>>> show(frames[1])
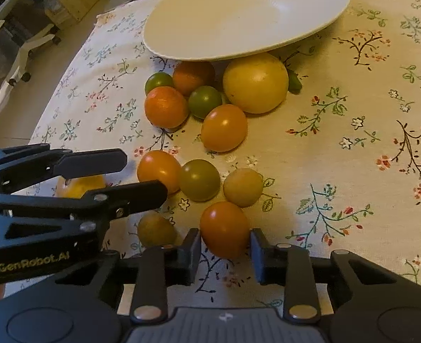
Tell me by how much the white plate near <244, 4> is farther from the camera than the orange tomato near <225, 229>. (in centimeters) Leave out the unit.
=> 12.1
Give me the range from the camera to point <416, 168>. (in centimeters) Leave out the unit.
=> 13.5
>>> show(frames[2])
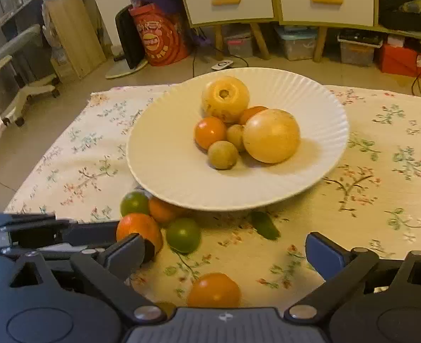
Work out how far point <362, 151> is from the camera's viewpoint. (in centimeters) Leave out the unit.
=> 22.4
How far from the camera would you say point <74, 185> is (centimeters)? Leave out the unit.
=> 29.1
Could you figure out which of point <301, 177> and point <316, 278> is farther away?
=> point <301, 177>
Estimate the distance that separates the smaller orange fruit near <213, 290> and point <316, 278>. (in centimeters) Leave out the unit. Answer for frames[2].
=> 7.1
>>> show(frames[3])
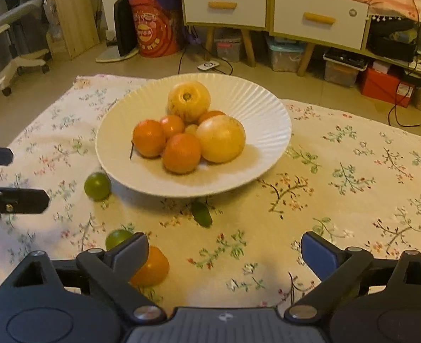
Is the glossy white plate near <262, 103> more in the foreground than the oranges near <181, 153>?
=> no
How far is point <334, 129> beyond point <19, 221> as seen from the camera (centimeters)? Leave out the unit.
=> 6.6
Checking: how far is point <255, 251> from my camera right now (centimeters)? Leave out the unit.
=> 20.6
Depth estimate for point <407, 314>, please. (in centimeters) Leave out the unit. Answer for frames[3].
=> 4.1
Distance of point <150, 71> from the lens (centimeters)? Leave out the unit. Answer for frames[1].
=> 27.7
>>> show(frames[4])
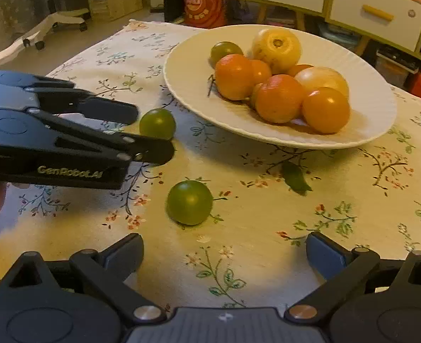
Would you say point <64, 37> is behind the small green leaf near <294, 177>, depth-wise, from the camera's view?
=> yes
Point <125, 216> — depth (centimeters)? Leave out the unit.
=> 16.8
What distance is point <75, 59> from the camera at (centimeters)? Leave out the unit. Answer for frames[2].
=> 145.2
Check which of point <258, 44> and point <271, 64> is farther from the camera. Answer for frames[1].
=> point <258, 44>
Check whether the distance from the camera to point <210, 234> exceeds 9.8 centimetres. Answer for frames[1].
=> yes
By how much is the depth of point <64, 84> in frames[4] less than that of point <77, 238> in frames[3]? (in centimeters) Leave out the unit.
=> 5.1
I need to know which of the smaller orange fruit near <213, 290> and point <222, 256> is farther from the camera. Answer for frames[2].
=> point <222, 256>
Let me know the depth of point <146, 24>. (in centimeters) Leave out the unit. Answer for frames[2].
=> 111.7
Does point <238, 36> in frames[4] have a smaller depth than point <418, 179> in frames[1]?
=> no
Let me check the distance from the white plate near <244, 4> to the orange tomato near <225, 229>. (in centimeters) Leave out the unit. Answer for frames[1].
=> 25.5
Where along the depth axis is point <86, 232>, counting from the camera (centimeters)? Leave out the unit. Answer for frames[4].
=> 15.9
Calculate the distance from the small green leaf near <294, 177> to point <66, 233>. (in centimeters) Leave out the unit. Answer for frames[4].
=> 16.6
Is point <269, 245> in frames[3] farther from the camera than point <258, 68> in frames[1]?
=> yes
